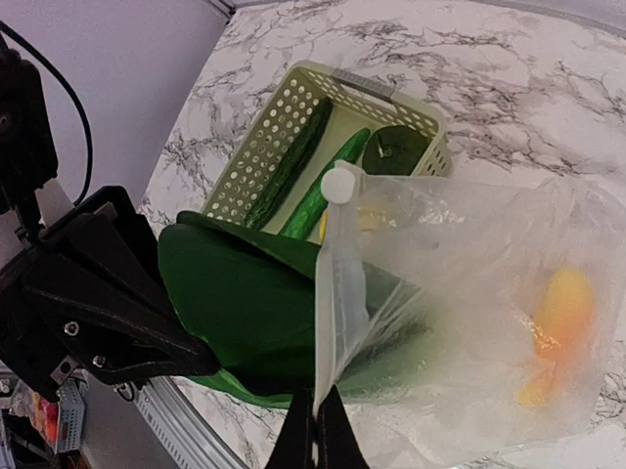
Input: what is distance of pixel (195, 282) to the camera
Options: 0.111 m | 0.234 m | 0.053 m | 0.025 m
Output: 0.111 m
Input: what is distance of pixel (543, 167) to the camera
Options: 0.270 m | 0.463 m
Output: 0.270 m
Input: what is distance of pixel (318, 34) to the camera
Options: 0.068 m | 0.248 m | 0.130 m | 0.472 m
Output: 0.472 m
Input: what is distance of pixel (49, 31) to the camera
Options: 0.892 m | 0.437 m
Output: 0.437 m
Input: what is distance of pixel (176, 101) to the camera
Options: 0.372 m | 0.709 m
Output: 0.709 m
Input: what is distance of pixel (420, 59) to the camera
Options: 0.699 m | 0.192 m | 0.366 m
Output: 0.366 m
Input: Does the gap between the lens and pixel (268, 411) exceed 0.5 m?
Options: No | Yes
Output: No
